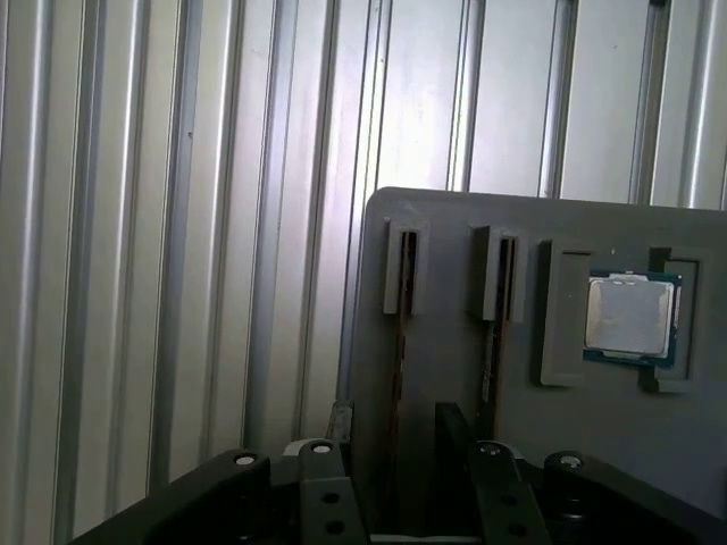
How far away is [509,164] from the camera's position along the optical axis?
7.39 inches

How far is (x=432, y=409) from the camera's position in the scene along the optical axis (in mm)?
184

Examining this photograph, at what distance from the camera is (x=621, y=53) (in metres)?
0.187

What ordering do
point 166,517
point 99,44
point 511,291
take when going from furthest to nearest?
point 99,44
point 511,291
point 166,517

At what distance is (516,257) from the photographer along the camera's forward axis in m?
0.164

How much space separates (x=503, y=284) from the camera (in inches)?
6.62

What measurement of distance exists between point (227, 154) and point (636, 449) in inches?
8.32

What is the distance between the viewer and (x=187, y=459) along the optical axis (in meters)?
0.193

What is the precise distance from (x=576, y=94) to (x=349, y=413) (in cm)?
15.9

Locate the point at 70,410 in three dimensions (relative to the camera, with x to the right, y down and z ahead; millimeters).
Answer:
(-127, 58, 192)

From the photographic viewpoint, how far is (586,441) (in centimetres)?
18.5

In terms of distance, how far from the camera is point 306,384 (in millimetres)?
191

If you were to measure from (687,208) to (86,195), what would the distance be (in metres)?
0.255

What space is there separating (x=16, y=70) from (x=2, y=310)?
0.102 m

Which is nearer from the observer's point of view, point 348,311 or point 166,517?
point 166,517

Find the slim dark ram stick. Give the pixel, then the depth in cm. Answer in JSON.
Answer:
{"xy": [399, 340], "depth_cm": 18.0}

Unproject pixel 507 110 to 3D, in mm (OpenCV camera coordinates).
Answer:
(60, -70, 187)

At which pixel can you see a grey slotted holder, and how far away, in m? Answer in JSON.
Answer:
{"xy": [446, 221], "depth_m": 0.181}

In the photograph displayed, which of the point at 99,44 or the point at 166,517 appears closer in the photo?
the point at 166,517
